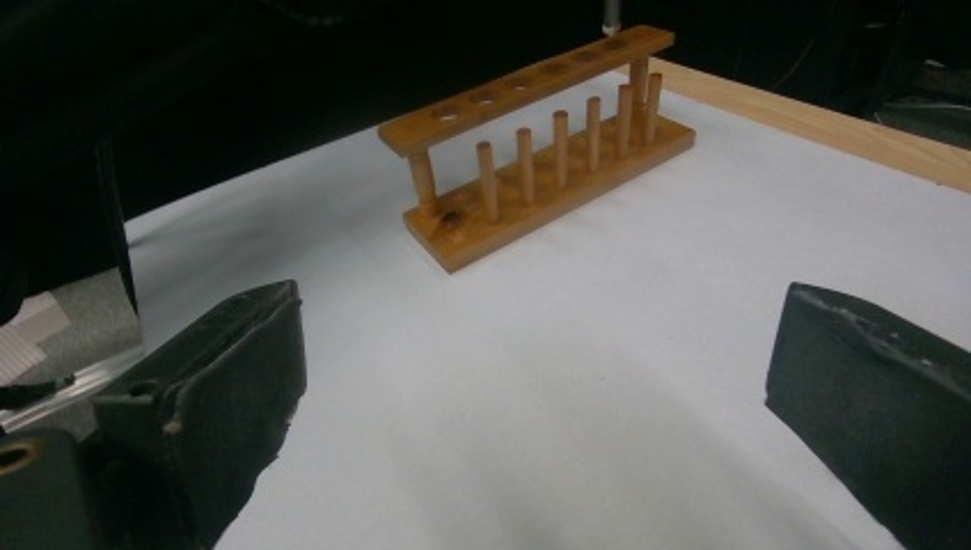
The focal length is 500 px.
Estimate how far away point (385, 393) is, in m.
0.270
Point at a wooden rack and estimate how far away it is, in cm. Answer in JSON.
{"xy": [466, 223], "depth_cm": 35.1}
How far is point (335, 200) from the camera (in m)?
0.422
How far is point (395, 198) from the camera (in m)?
0.413
